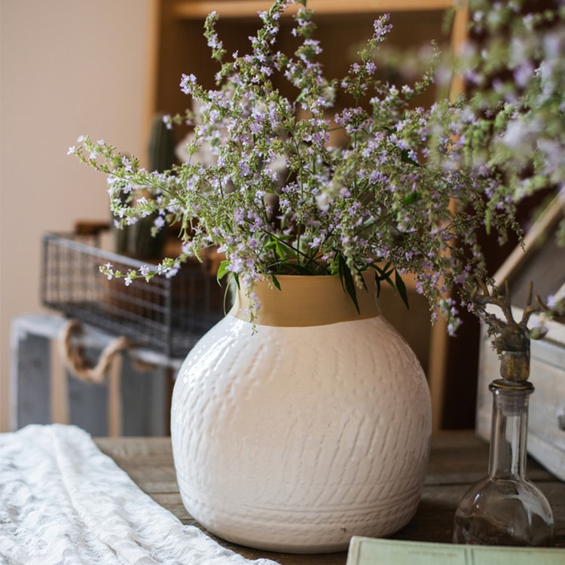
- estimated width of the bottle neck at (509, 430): 0.03 m
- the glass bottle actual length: 0.13 m
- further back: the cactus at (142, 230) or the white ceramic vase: The cactus
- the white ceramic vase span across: 0.21 m
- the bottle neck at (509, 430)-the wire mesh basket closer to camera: The bottle neck
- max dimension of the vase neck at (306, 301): 0.12 m
